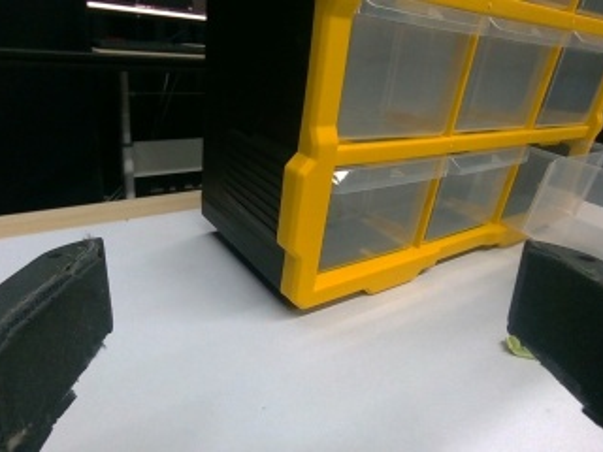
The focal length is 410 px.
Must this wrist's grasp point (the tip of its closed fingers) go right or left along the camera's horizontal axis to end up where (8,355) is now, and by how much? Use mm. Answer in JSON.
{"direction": "left", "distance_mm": 45}

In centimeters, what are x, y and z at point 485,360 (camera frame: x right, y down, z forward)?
(12.0, 8.9, 27.6)

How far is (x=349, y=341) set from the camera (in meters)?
0.275

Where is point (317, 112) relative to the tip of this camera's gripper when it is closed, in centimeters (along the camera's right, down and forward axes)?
(0.7, -7.0, 11.2)

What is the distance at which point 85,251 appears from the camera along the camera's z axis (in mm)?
81

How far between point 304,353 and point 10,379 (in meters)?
0.215

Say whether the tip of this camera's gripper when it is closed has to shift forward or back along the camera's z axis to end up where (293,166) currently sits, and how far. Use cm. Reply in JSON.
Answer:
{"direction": "forward", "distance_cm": 12.4}

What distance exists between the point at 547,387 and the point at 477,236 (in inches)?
6.40

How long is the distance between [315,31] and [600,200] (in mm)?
300

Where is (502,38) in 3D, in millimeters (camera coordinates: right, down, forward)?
(137, -128, 288)

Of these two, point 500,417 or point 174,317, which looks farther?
point 174,317

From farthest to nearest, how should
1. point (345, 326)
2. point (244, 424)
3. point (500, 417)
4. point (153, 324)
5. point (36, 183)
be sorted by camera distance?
1. point (36, 183)
2. point (345, 326)
3. point (153, 324)
4. point (500, 417)
5. point (244, 424)

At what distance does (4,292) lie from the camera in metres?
0.064

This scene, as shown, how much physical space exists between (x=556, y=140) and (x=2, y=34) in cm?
101.8

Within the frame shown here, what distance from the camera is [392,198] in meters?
0.312

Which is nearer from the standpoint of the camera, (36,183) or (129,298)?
(129,298)

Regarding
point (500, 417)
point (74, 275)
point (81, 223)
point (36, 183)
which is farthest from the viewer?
point (36, 183)

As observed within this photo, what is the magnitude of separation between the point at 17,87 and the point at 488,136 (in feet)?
3.444

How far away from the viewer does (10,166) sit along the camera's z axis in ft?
3.224

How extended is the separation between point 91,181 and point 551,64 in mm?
1124

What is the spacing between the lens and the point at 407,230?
0.341 meters

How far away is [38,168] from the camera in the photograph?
1028 millimetres

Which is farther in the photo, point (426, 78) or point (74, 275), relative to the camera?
point (426, 78)

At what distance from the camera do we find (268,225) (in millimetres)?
280

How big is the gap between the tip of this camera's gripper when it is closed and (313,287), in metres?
0.167

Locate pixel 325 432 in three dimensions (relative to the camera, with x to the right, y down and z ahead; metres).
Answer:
(0.012, 0.106, 0.210)

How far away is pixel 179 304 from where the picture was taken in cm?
28.4
